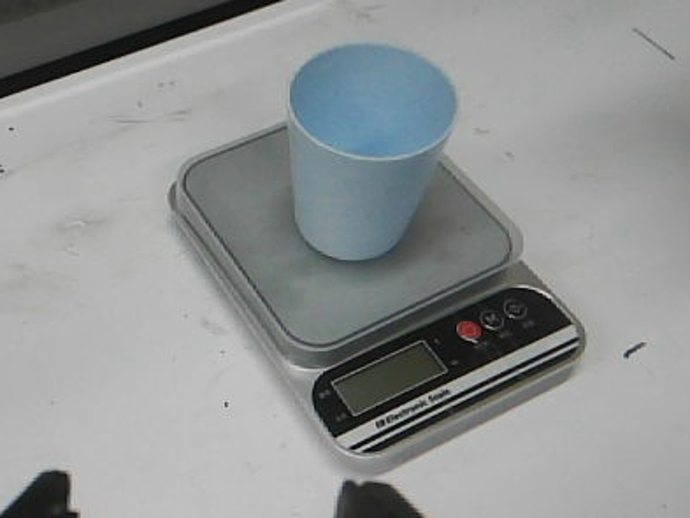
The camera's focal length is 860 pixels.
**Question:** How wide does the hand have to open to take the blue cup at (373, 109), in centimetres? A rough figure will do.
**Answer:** 7 centimetres

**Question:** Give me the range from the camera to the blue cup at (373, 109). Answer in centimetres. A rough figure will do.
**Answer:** 42 centimetres

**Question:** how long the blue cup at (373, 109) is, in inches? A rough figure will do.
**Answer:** 4 inches

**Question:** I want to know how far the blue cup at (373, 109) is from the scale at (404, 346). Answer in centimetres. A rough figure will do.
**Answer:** 12 centimetres

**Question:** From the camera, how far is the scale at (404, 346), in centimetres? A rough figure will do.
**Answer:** 42 centimetres

